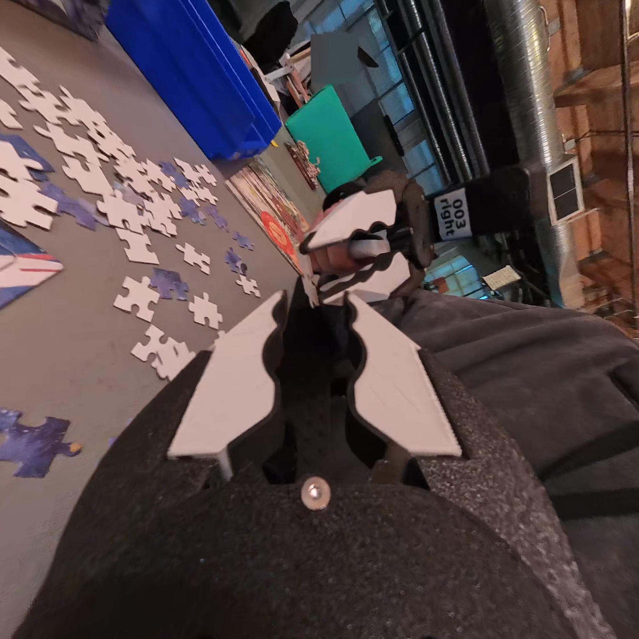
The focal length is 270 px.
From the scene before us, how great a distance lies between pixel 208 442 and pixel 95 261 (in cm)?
20.5

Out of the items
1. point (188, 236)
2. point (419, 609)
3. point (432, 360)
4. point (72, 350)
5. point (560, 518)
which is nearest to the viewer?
point (419, 609)

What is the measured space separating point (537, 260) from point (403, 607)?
6.110 metres

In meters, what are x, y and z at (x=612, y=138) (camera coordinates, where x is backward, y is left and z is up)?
(-3.026, -3.308, 2.038)

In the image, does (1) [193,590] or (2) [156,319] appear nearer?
(1) [193,590]

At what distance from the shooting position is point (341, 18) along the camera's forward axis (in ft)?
15.820

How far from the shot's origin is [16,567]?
0.110m

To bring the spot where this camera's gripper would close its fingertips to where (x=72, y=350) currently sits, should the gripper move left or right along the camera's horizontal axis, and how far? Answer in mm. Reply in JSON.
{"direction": "left", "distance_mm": 148}

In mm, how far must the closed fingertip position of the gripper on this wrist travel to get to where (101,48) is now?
438

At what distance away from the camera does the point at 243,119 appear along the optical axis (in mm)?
384

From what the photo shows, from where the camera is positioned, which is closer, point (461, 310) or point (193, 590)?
point (193, 590)

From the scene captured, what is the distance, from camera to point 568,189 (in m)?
3.077

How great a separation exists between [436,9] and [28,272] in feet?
19.016

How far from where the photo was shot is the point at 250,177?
54.6cm

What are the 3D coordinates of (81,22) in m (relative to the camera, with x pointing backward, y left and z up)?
(-0.288, 0.256, 0.319)

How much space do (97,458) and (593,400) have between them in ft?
1.350

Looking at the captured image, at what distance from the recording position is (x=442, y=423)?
6.9 centimetres

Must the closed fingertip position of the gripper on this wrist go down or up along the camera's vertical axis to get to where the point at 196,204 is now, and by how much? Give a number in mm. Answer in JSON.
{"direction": "up", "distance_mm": 131}

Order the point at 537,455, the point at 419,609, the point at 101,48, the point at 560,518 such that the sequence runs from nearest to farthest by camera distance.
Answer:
the point at 419,609 < the point at 560,518 < the point at 537,455 < the point at 101,48

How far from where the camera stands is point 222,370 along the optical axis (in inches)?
3.32

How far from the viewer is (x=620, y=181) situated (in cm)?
314.7

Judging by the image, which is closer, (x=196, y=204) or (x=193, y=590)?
(x=193, y=590)

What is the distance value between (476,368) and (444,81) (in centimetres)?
609.0

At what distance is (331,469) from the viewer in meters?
0.296

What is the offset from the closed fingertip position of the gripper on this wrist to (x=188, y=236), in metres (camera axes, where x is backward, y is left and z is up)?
(-0.147, 0.147, 0.079)

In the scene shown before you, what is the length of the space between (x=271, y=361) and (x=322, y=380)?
0.285 meters

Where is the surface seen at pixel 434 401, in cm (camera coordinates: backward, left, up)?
(-7.5, -3.2, -2.3)
